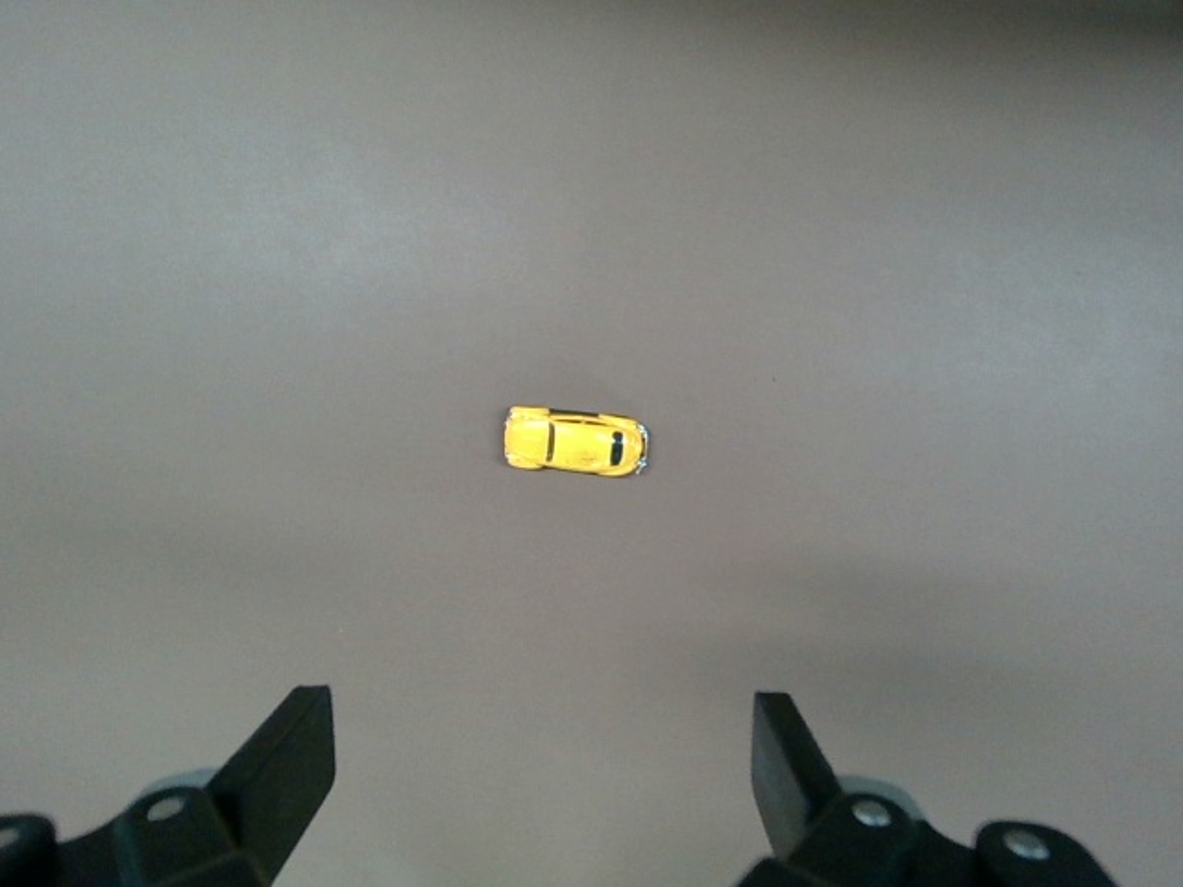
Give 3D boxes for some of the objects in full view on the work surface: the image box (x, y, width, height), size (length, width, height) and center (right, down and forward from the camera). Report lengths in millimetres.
yellow toy car: [505, 407, 144, 70]; [105, 46, 39]; [-12, -3, 547] mm

